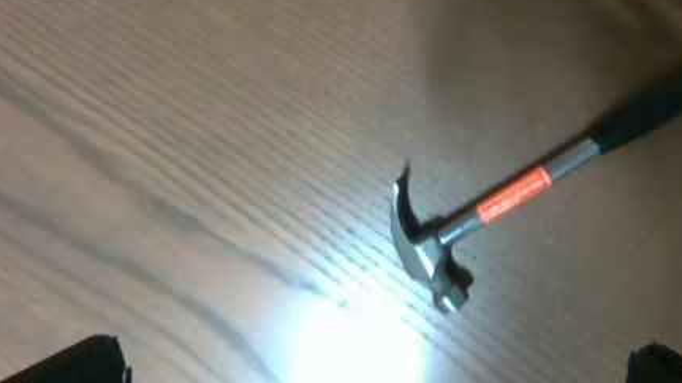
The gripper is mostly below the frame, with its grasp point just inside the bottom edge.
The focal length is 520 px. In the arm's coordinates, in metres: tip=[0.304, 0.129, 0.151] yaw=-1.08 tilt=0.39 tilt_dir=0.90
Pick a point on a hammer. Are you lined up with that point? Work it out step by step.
Hammer: pixel (423, 241)
Going straight down, the gripper lands at: (428, 227)
Error right in the image ≈ -0.002 m
Error up in the image ≈ -0.006 m
Image right, in the arm's axes = (cos(yaw), sin(yaw)) = (cos(-1.08), sin(-1.08)) = (0.471, -0.882)
Image up, in the arm's axes = (-sin(yaw), cos(yaw)) = (0.882, 0.471)
Move = error right × image right + error up × image up = -0.002 × (0.471, -0.882) + (-0.006) × (0.882, 0.471) = (-0.006, -0.001) m
Goal = tip + move = (0.304, 0.129) + (-0.006, -0.001) = (0.298, 0.128) m
Length of the move = √((-0.006)² + (-0.001)²) = 0.006 m
Lined up (within 0.02 m)? 0.006 < 0.02, so yes
